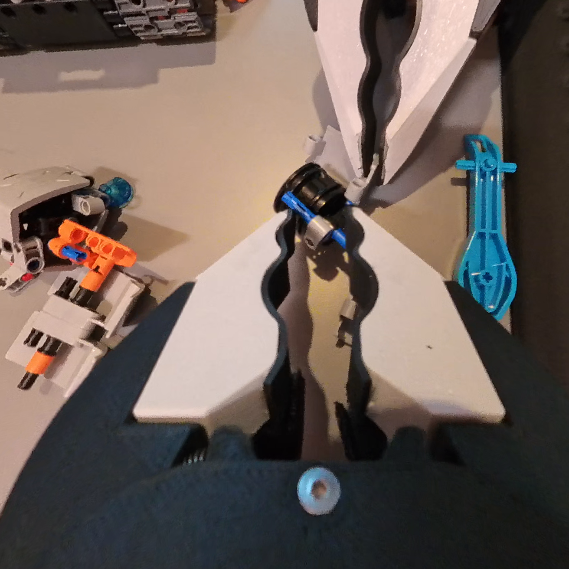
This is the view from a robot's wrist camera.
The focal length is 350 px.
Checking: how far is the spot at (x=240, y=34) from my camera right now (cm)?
I'd say 19.8 cm.
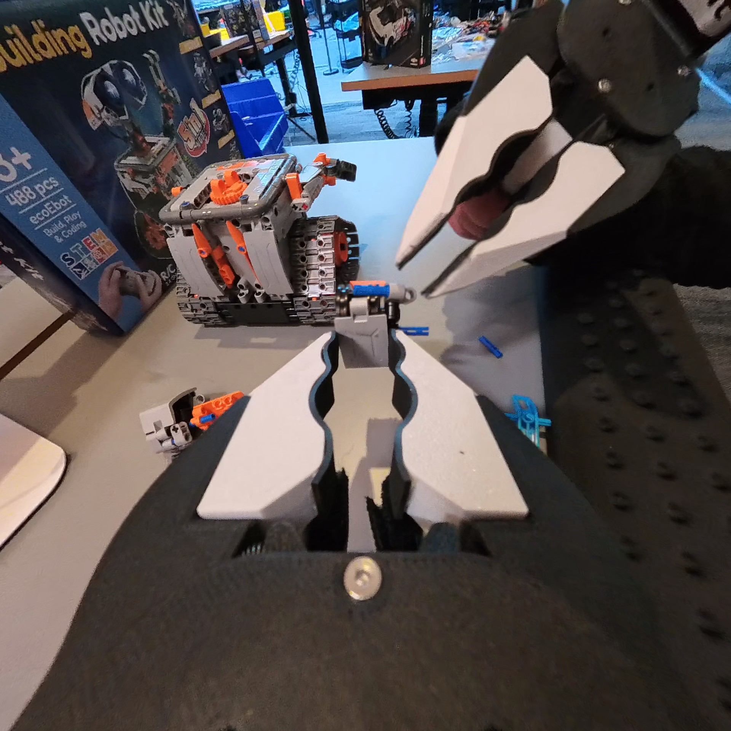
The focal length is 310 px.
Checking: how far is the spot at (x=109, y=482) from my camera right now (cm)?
I'd say 22.6 cm.
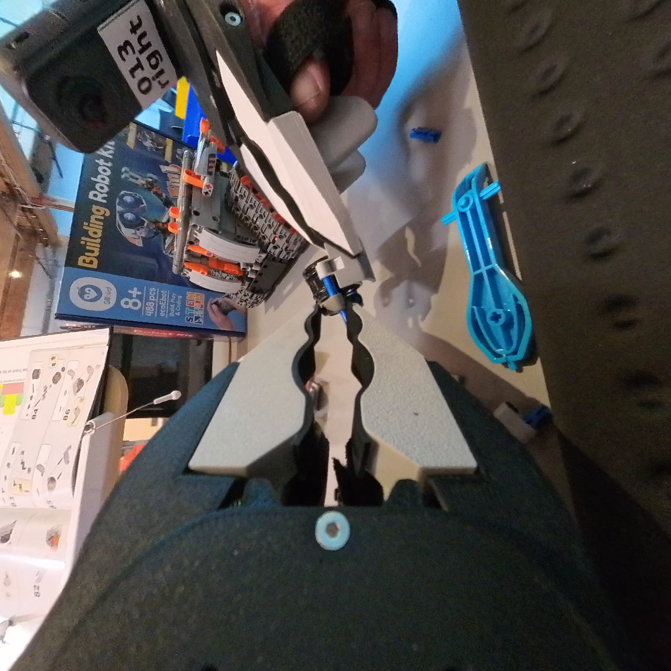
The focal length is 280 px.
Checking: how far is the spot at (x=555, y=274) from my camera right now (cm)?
I'd say 9.5 cm.
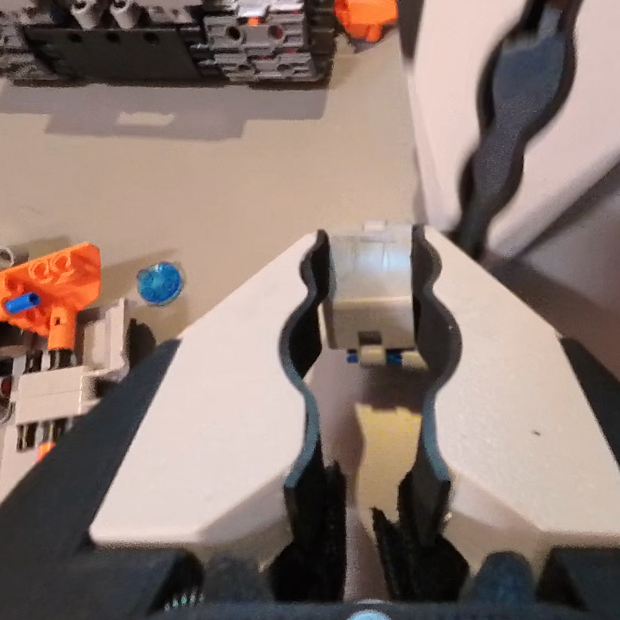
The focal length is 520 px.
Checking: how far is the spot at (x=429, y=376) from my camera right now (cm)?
I'd say 16.7 cm.
